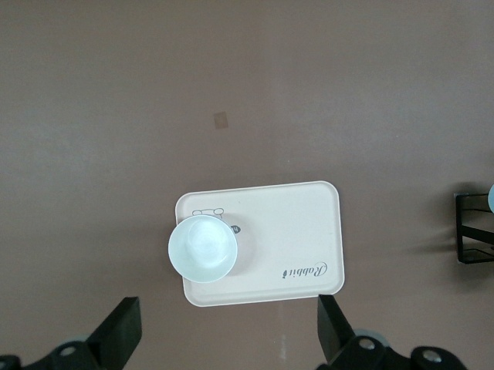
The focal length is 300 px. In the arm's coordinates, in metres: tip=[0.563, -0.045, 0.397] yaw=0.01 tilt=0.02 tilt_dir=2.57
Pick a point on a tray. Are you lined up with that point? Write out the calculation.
Tray: pixel (285, 225)
Where the gripper would land: (248, 204)
Gap right in the image ≈ 0.071 m
Gap up in the image ≈ -0.041 m
Image right, in the arm's axes = (cos(yaw), sin(yaw)) = (cos(0.01), sin(0.01)) = (1.000, 0.010)
Image up, in the arm's axes = (-sin(yaw), cos(yaw)) = (-0.010, 1.000)
Move = gap right × image right + gap up × image up = 0.071 × (1.000, 0.010) + (-0.041) × (-0.010, 1.000) = (0.071, -0.040) m
Target = tip + move = (0.563, -0.045) + (0.071, -0.040) = (0.634, -0.085) m
Length of the move = √(0.071² + (-0.040)²) = 0.081 m
Lined up (within 0.02 m)? 0.081 ≥ 0.02, so no
